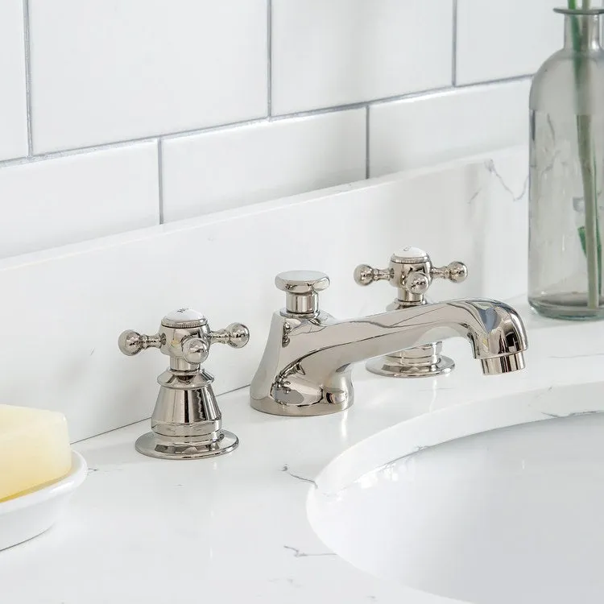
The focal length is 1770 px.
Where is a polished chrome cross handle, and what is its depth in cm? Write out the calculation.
Location: (184, 339)
Edge pixels: (117, 342), (248, 334)
Size in pixels = √((248 - 117)² + (342 - 334)²) = 131 px
Actual size ≈ 7.5 cm
Depth = focal length · actual size / size in pixels = 1770 · 7.5 / 131 = 101.3 cm
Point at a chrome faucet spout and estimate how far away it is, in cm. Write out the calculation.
Location: (344, 344)
Edge pixels: (259, 368), (520, 320)
Size in pixels = √((520 - 259)² + (368 - 320)²) = 265 px
Actual size ≈ 16.2 cm
Depth = focal length · actual size / size in pixels = 1770 · 16.2 / 265 = 108.2 cm
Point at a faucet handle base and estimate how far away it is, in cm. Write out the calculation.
Location: (186, 445)
Edge pixels: (136, 447), (238, 443)
Size in pixels = √((238 - 136)² + (447 - 443)²) = 102 px
Actual size ≈ 6.0 cm
Depth = focal length · actual size / size in pixels = 1770 · 6.0 / 102 = 104.1 cm
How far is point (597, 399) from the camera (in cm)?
115.6
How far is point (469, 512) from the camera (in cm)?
110.8
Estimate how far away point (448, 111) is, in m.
1.360
